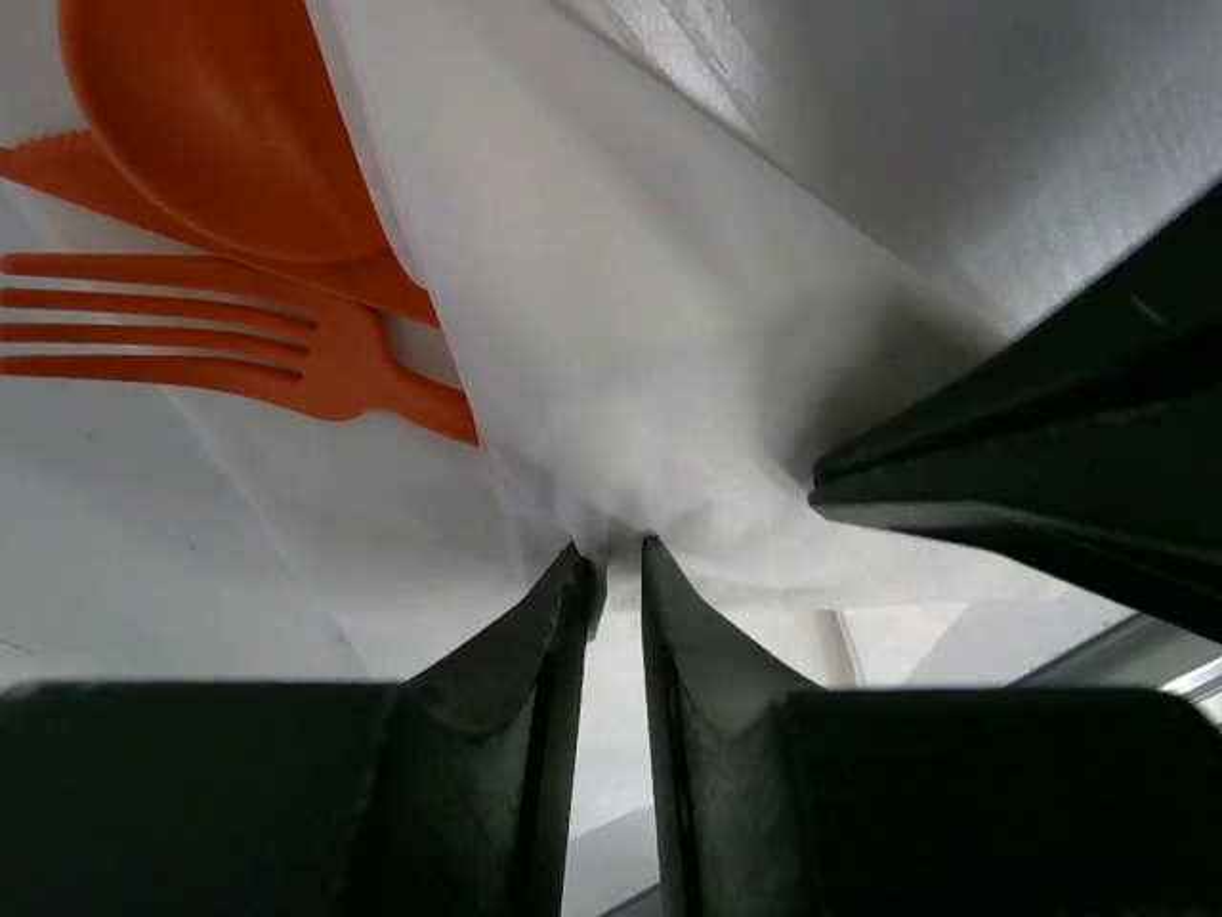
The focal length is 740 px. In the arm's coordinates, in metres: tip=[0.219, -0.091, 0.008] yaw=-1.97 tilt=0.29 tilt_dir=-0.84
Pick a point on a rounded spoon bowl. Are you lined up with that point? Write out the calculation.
Rounded spoon bowl: pixel (191, 96)
Going straight down, the gripper lands at: (603, 543)
Error right in the picture: about -0.048 m
Error up in the picture: about 0.086 m
Picture right, in the arm's axes = (cos(yaw), sin(yaw)) = (cos(-1.97), sin(-1.97)) = (-0.389, -0.921)
Picture up, in the arm's axes = (-sin(yaw), cos(yaw)) = (0.921, -0.389)
Move = error right * picture right + error up * picture up = -0.048 * (-0.389, -0.921) + 0.086 * (0.921, -0.389) = (0.098, 0.011) m
Target = tip + move = (0.219, -0.091) + (0.098, 0.011) = (0.317, -0.080) m
Length of the move = sqrt(0.098^2 + 0.011^2) = 0.099 m
Lined up (within 0.02 m)? 0.099 >= 0.02, so no
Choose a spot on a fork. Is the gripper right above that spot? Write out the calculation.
Fork: pixel (230, 341)
Going straight down, the gripper lands at: (603, 543)
Error right in the picture: about -0.054 m
Error up in the picture: about 0.054 m
Picture right, in the arm's axes = (cos(yaw), sin(yaw)) = (cos(-1.97), sin(-1.97)) = (-0.389, -0.921)
Picture up, in the arm's axes = (-sin(yaw), cos(yaw)) = (0.921, -0.389)
Move = error right * picture right + error up * picture up = -0.054 * (-0.389, -0.921) + 0.054 * (0.921, -0.389) = (0.071, 0.029) m
Target = tip + move = (0.219, -0.091) + (0.071, 0.029) = (0.290, -0.062) m
Length of the move = sqrt(0.071^2 + 0.029^2) = 0.077 m
Lined up (within 0.02 m)? 0.077 >= 0.02, so no
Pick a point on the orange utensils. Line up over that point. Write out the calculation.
Orange utensils: pixel (249, 172)
Going straight down, the gripper lands at: (603, 543)
Error right in the picture: about -0.044 m
Error up in the picture: about 0.077 m
Picture right, in the arm's axes = (cos(yaw), sin(yaw)) = (cos(-1.97), sin(-1.97)) = (-0.389, -0.921)
Picture up, in the arm's axes = (-sin(yaw), cos(yaw)) = (0.921, -0.389)
Move = error right * picture right + error up * picture up = -0.044 * (-0.389, -0.921) + 0.077 * (0.921, -0.389) = (0.088, 0.011) m
Target = tip + move = (0.219, -0.091) + (0.088, 0.011) = (0.307, -0.080) m
Length of the move = sqrt(0.088^2 + 0.011^2) = 0.089 m
Lined up before moving (within 0.02 m)? 0.089 >= 0.02, so no
